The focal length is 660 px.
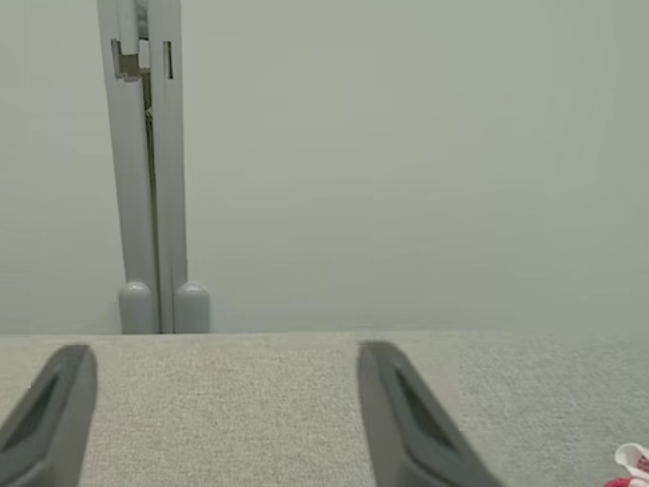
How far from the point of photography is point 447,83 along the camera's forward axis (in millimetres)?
696

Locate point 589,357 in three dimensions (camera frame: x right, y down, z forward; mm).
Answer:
(162, 73, 440)

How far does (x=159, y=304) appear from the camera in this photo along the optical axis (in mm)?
764

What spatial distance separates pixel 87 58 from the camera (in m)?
0.65

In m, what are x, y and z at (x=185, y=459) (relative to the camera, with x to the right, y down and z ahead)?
(-0.065, 0.103, 0.300)

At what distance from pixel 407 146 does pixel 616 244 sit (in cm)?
25.7

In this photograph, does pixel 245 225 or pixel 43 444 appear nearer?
pixel 43 444

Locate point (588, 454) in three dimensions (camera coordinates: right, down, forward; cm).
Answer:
(12.6, 10.3, 33.8)

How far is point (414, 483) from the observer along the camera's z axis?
0.08 m

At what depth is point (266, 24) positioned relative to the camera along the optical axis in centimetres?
65.7

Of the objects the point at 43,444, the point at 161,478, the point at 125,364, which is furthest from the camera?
the point at 125,364

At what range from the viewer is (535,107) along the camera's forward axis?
0.71 m

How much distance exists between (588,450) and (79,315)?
0.59m

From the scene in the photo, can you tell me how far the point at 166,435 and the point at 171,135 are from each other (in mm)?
436

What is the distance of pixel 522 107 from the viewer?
2.336ft

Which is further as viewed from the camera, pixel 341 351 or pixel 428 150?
pixel 428 150

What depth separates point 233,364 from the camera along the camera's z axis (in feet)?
1.29

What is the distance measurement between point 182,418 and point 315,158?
42.7 cm

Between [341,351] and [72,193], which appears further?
[72,193]

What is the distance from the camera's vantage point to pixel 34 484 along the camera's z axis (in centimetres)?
7.4

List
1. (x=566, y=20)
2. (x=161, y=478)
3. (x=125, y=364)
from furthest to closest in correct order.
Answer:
(x=566, y=20)
(x=125, y=364)
(x=161, y=478)

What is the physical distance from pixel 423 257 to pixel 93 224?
37.0 centimetres

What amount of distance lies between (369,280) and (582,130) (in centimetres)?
25.9
